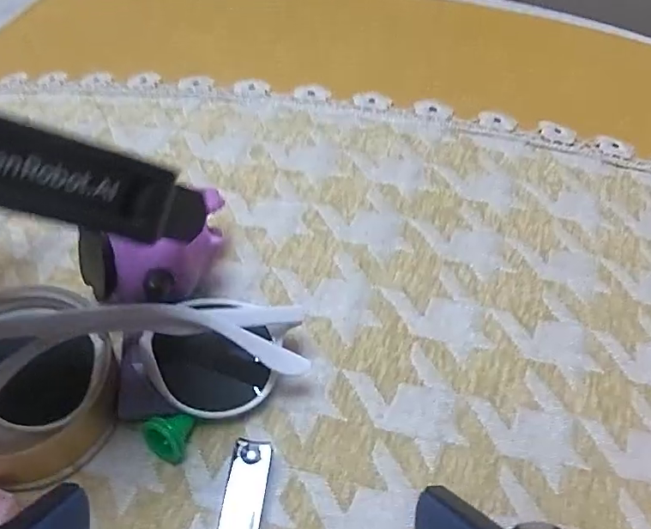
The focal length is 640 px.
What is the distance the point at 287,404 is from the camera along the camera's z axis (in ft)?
0.731

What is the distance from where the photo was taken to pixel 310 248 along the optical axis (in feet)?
0.909

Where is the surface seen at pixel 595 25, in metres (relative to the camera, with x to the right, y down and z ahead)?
(0.217, -0.194, 0.453)

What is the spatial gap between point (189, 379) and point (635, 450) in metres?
0.164

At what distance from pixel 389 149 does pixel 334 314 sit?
11.3 centimetres

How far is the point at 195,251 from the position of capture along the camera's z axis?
0.233m

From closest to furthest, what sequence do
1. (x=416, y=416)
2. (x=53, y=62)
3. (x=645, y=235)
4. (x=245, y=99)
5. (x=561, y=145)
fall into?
(x=416, y=416), (x=645, y=235), (x=561, y=145), (x=245, y=99), (x=53, y=62)

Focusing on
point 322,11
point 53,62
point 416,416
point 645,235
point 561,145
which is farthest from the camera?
point 322,11

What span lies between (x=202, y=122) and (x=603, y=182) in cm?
21.8

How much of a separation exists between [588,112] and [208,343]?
0.277 meters

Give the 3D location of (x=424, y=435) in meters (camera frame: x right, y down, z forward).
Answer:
(0.035, 0.059, 0.215)

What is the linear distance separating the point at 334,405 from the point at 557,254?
0.128m

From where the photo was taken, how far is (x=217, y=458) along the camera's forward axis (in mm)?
208

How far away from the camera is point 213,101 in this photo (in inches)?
14.15

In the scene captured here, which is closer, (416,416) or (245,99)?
(416,416)

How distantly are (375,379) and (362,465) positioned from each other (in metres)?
0.035

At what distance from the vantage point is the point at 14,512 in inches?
7.21

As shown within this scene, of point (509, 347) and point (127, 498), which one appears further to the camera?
point (509, 347)

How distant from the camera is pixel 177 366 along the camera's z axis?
0.690 ft

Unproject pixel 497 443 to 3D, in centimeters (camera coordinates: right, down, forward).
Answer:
(6.1, 6.1, 21.3)

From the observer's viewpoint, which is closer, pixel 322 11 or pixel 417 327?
pixel 417 327

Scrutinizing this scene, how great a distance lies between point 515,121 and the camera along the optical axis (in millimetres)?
345

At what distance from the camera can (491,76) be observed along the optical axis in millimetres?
382
